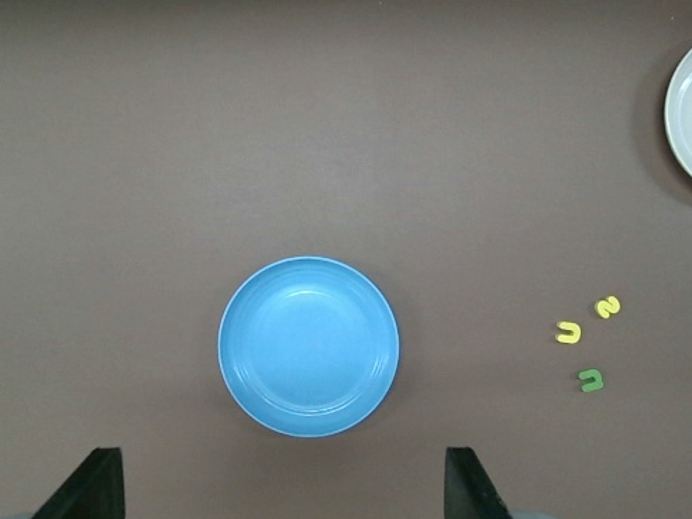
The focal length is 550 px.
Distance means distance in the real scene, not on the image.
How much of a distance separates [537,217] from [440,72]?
0.644 ft

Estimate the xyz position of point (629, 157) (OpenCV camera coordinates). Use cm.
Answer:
(31.7, -11.5, 62.2)

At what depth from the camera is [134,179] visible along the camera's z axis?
0.611 meters

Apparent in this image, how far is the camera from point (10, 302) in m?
0.610

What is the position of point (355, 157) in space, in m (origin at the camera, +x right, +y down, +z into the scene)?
(0.011, -0.115, 0.616)

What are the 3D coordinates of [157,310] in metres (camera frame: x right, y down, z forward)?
(-0.215, 0.059, 0.613)

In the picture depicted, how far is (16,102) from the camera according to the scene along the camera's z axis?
0.608 meters

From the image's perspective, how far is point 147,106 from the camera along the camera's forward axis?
24.04 inches

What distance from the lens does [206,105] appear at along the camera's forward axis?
0.612 m

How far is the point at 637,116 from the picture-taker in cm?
62.2

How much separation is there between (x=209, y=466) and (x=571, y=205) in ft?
1.654

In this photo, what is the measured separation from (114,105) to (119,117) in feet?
0.051

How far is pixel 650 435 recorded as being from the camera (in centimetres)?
62.6

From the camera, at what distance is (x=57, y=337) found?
61.1cm

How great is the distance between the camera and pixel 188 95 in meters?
0.612

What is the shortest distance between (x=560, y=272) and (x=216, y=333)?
0.393 metres

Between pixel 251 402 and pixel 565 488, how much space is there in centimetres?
36.6

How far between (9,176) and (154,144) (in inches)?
6.86
